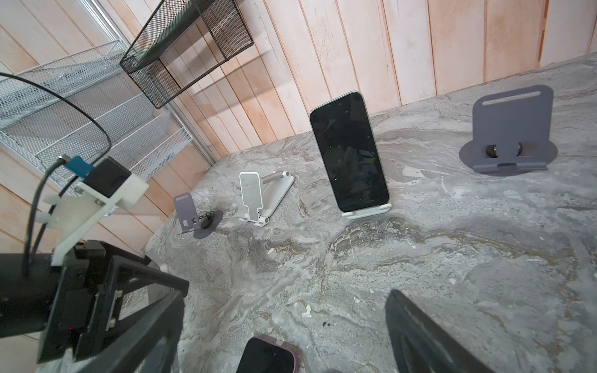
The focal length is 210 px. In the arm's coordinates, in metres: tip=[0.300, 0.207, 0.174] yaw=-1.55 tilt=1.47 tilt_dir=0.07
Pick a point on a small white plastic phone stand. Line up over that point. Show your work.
Small white plastic phone stand: pixel (262, 204)
Going straight down, the gripper lands: below the image
Offset right in the image: about -0.108 m
Offset up in the image: about 0.263 m
Image right, in the arm's axes = (cos(yaw), sin(yaw)) = (cos(-1.55), sin(-1.55)) = (0.021, -1.000)
Image up, in the arm's axes = (-sin(yaw), cos(yaw)) = (1.000, 0.021)
Move = offset right * image right + offset up * image up = -0.108 * (0.021, -1.000) + 0.263 * (1.000, 0.021) = (0.261, 0.114) m
Target = tip + move = (0.300, 0.207) + (0.261, 0.114) = (0.561, 0.321) m
Distance to move = sqrt(0.261^2 + 0.114^2) = 0.285 m
Lined up before moving (within 0.02 m)? 0.285 >= 0.02, so no
